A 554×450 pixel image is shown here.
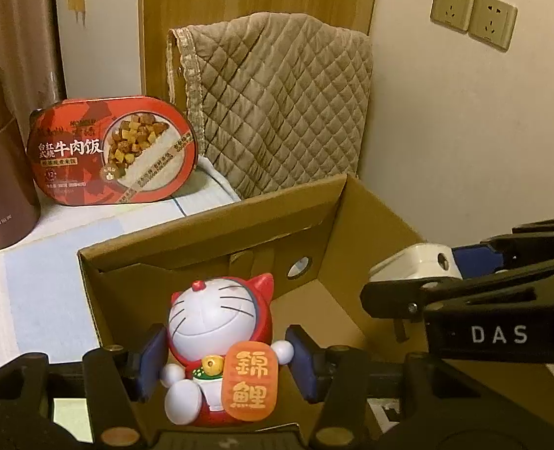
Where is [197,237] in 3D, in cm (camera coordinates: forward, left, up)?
(23.5, 5.1, -0.8)

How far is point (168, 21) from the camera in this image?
0.440 meters

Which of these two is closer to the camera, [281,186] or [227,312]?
[227,312]

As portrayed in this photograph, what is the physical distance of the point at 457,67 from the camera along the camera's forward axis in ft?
1.958

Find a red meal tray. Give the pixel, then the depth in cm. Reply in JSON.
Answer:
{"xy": [114, 155], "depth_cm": 39.0}

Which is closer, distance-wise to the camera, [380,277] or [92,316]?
[92,316]

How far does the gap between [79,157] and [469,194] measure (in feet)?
2.259

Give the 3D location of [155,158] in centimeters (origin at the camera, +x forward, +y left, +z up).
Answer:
(40.4, 13.8, 7.8)

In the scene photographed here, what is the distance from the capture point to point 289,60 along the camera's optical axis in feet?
1.804

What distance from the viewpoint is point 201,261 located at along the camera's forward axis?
0.251m

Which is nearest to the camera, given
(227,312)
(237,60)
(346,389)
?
(346,389)

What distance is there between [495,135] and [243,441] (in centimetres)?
70.7

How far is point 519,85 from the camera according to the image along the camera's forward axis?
0.511 metres

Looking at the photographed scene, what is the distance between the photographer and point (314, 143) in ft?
2.215

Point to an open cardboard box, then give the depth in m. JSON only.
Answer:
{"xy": [217, 236], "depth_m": 0.245}

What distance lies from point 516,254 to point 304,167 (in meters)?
0.539

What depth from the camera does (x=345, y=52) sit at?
60.6 cm

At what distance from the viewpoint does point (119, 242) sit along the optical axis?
206 mm

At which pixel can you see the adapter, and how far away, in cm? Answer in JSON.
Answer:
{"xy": [419, 265], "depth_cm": 17.4}

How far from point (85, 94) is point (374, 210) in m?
0.851
